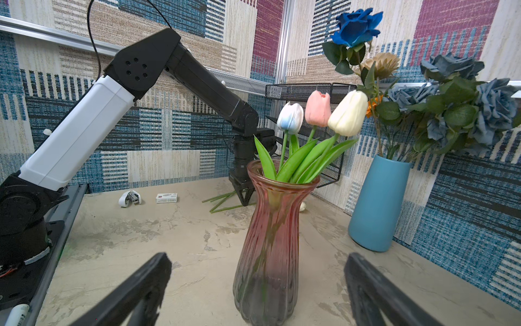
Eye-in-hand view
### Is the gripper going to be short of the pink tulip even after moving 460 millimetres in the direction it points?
No

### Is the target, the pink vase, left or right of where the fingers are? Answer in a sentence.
I'd say right.

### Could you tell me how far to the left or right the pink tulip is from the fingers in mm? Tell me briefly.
Best guess: 83 millimetres to the right.

